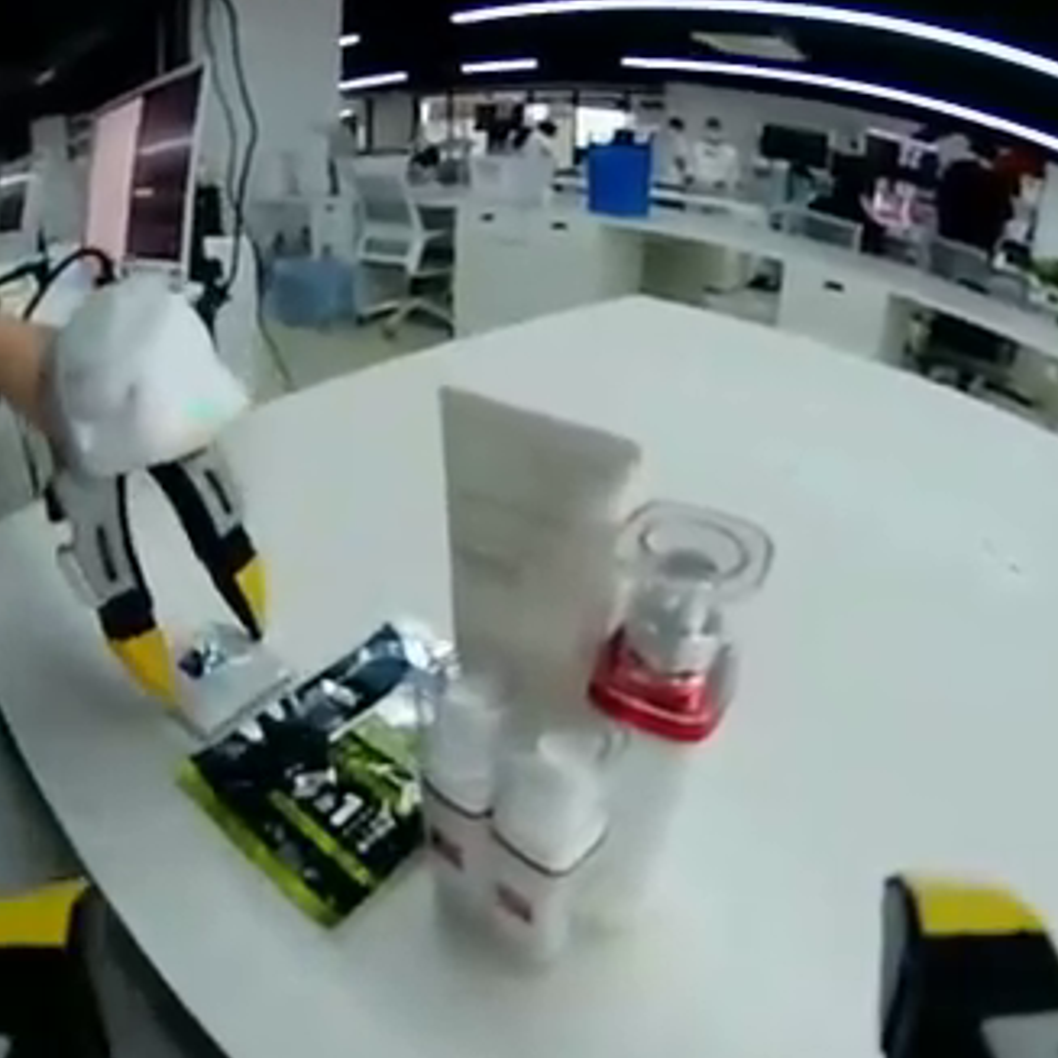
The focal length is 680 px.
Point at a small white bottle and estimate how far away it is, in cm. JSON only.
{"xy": [551, 784], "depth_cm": 17.1}
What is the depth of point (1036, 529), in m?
0.53
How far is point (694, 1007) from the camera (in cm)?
21.1
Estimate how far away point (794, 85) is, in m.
3.83
